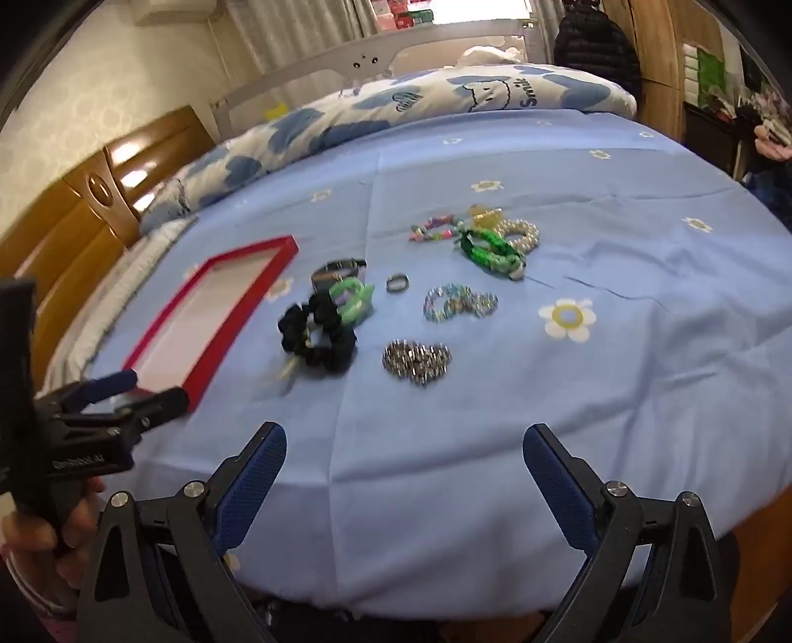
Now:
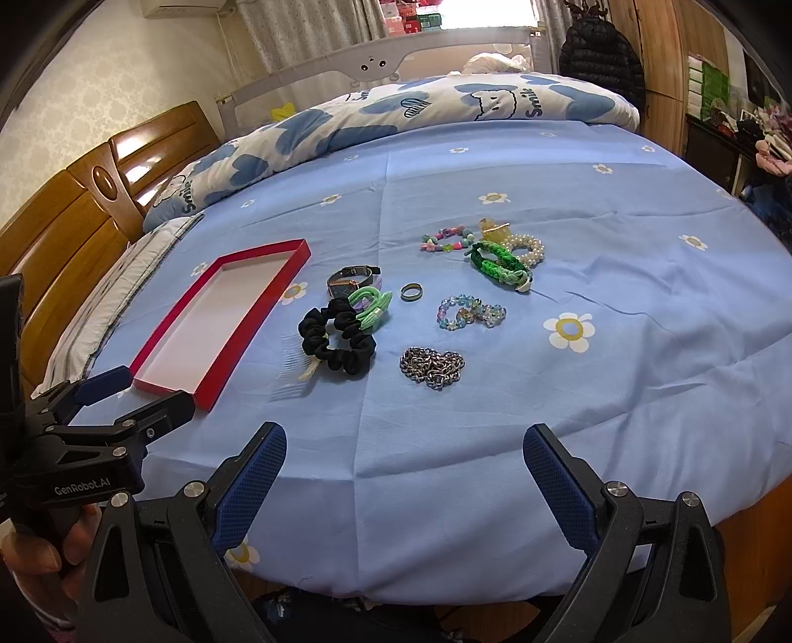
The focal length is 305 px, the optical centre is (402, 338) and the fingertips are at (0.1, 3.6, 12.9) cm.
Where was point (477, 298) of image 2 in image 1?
[466, 287]
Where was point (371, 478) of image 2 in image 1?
[348, 483]
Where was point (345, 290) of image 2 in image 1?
[328, 284]
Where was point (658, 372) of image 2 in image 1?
[667, 361]
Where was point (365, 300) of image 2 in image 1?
[347, 294]
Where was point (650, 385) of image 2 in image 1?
[659, 376]
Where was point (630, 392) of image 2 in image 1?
[637, 385]
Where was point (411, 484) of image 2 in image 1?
[391, 490]
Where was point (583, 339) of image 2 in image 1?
[583, 327]
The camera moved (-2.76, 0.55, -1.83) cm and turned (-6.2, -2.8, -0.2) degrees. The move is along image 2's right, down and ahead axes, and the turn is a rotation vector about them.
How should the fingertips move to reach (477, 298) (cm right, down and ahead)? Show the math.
Match in image 1: (466, 287)
Lens distortion: too large to triangulate
Depth ≈ 29.6 cm
Right of the camera ≈ 7.5 cm
Down from the camera ≈ -4.1 cm
From the fingertips = (right, down, depth) - fingertips = (7.5, -4.1, 29.6) - (0.1, 3.6, 12.9) = (7.4, -7.7, 16.7) cm
Between the fingers? no
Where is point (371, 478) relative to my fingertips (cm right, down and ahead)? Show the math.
Match in image 1: (348, 483)
Lens distortion: too large to triangulate
Depth ≈ 19.2 cm
Right of the camera ≈ -2.2 cm
Down from the camera ≈ 9.5 cm
From the fingertips = (right, down, depth) - fingertips = (-2.2, 9.5, 19.2) - (0.1, 3.6, 12.9) = (-2.3, 5.9, 6.3) cm
Between the fingers? no
